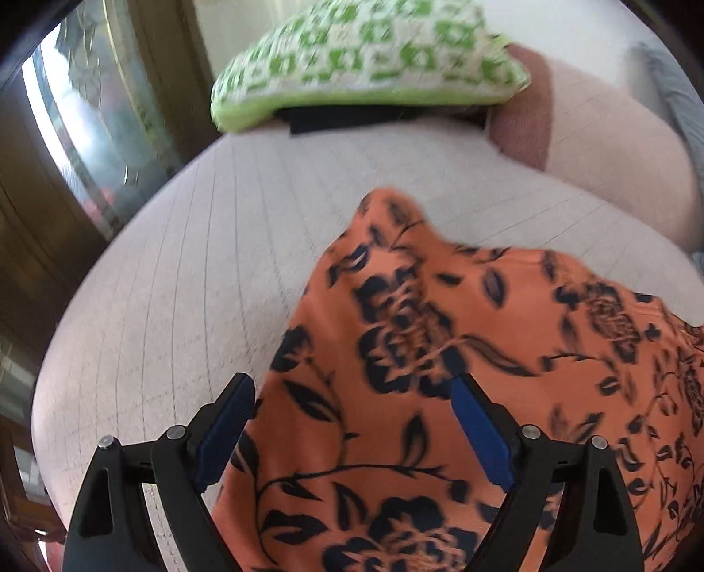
Point (311,157) lies at a distance from the pale striped cushion near (219,246) of about 7.0in.
Between point (370,271) and point (365,150), the lens is nearest to point (370,271).
The Euclidean distance from point (363,513) to point (365,150) measures 14.7in.
As the crow flies, point (294,452) to point (370,271) is 4.2in.
Point (294,452) lies at roughly 4.1in from the camera.
Point (424,80) lies at a distance from point (390,274) of about 11.1in.
Seen from the camera, the pale striped cushion near (219,246) lies at a depth of 9.8in.
Looking at point (424,80) and point (311,157), the camera sits closer to point (424,80).
